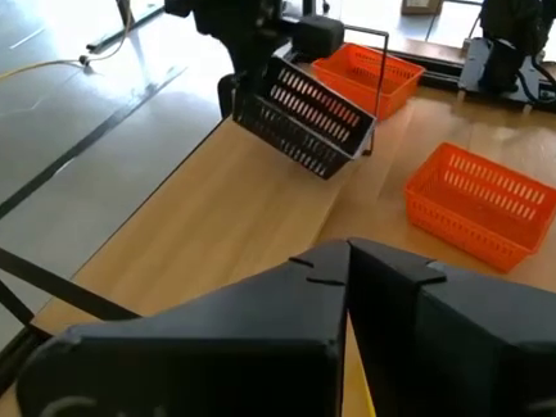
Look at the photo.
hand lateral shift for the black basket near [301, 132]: left: 0.019 metres
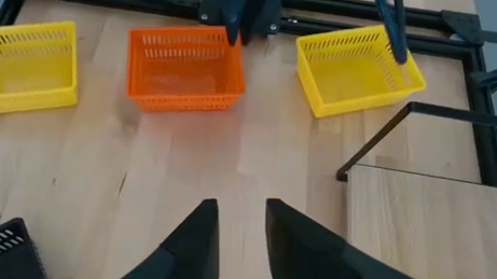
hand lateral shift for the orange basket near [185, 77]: left: 0.050 metres
